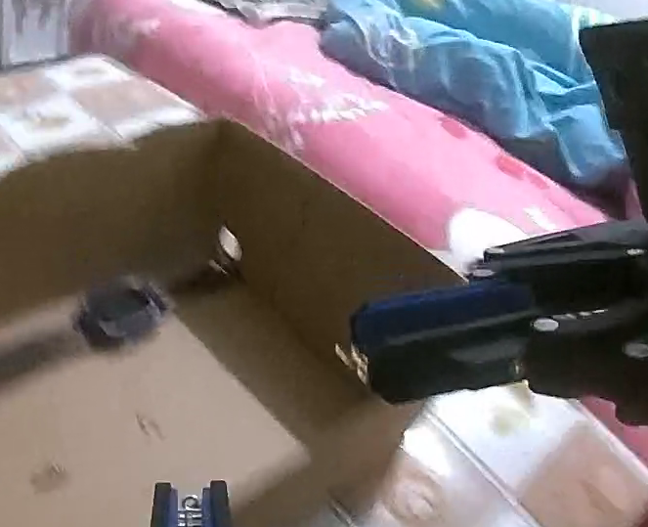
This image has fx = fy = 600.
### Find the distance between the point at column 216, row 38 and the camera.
Around 76.9 cm.

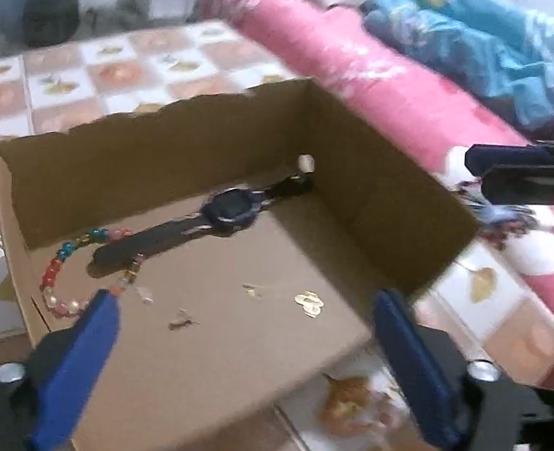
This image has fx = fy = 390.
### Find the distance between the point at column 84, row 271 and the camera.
Around 28.8 cm.

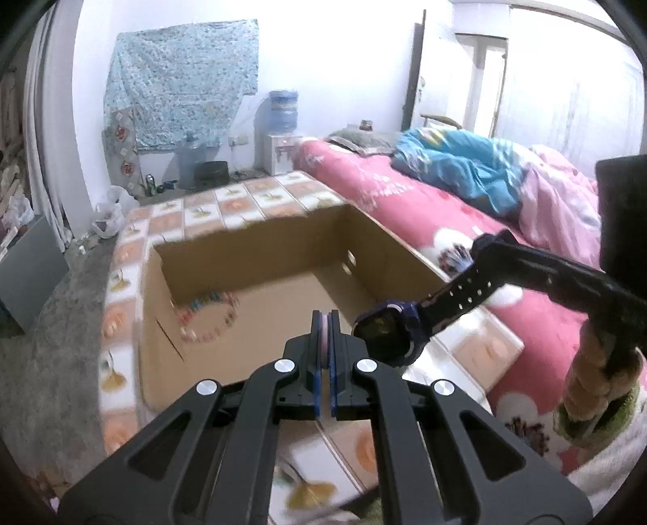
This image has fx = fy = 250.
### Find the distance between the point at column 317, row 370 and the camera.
Around 7.9 cm.

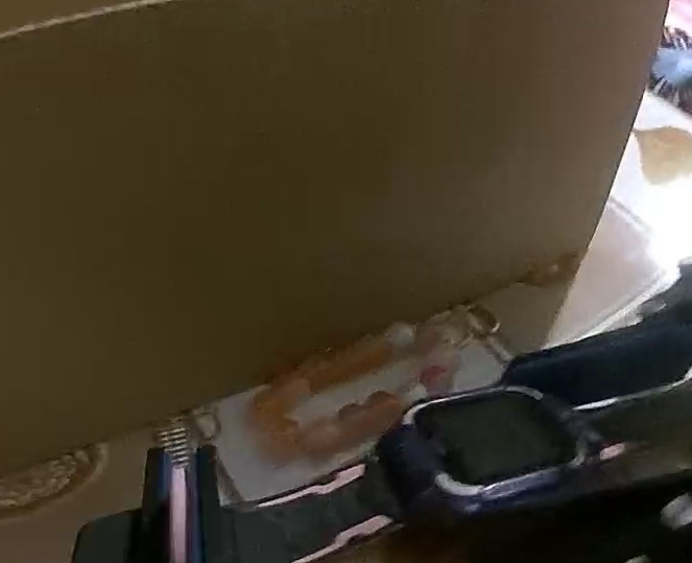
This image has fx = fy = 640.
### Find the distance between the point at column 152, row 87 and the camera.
Around 9.9 cm.

